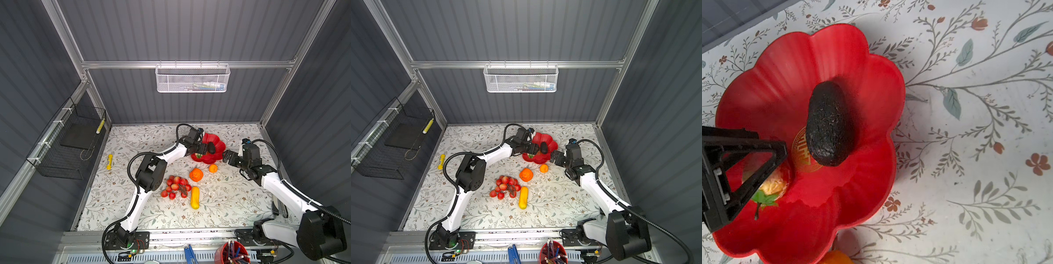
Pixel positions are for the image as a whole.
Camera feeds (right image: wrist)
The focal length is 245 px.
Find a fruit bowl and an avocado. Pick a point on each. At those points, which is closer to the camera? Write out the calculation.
Fruit bowl: pixel (820, 52), depth: about 29.4 cm
Avocado: pixel (829, 123), depth: about 24.0 cm
Comparison: 24.0 < 29.4
Closer to the camera: avocado
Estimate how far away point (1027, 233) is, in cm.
19.2
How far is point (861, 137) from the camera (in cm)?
27.3
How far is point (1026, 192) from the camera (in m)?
0.20
